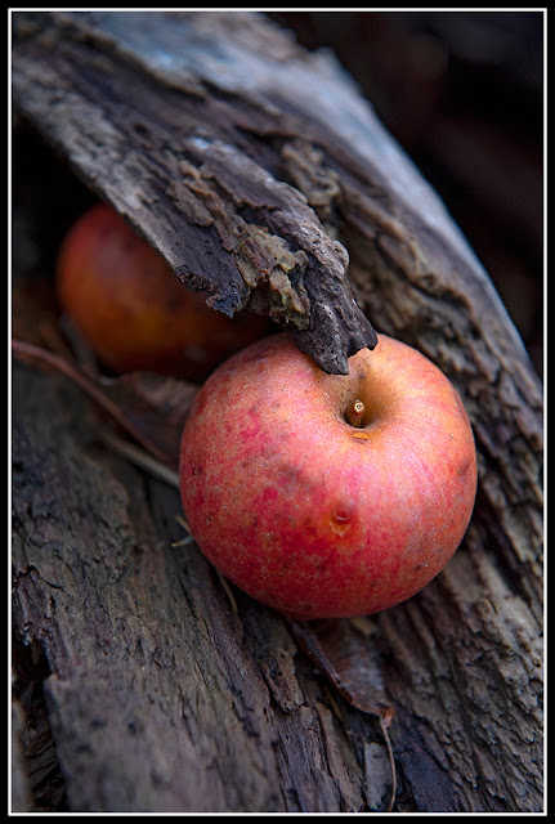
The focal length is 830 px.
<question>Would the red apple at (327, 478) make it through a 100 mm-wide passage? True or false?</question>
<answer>True.</answer>
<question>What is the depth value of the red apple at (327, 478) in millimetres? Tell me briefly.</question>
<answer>The red apple at (327, 478) has a depth from the camera of 191 mm.</answer>
